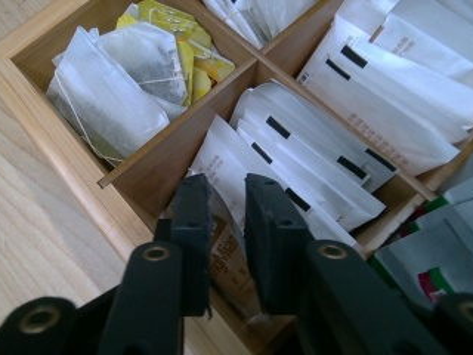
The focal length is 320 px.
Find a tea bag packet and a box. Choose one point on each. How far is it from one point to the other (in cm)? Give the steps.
Tea bag packet: at (154, 70), depth: about 12.7 cm
Box: at (124, 195), depth: about 10.6 cm
Gap in the image plane: about 4.9 cm
Depth gap = 12.7 - 10.6 = 2.1 cm
Straight-line distance = sqrt(gap in the image plane^2 + depth gap^2) = sqrt(4.9^2 + 2.1^2) = 5.3 cm
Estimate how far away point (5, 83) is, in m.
0.12
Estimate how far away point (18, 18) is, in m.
0.23
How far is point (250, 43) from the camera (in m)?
0.12
